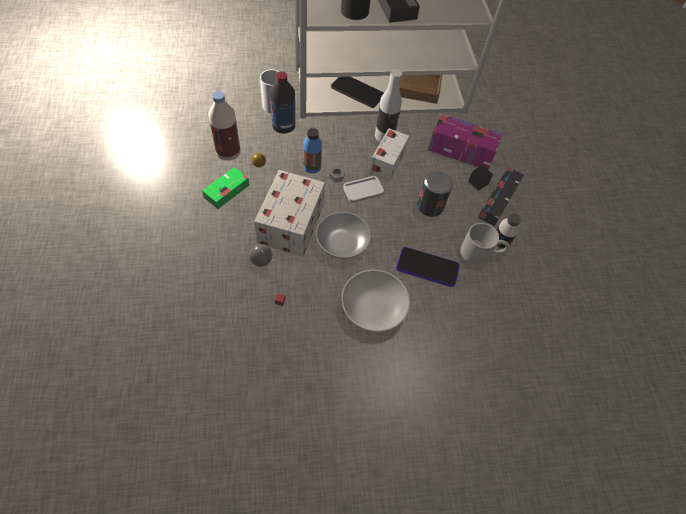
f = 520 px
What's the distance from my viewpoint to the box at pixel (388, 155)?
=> roughly 1.43 meters
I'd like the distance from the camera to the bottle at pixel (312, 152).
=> roughly 1.40 meters
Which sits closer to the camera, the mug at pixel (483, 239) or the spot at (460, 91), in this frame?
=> the mug at pixel (483, 239)
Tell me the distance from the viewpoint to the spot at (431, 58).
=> roughly 1.52 meters
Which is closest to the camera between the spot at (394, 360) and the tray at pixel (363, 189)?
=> the spot at (394, 360)
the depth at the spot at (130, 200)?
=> roughly 1.38 meters
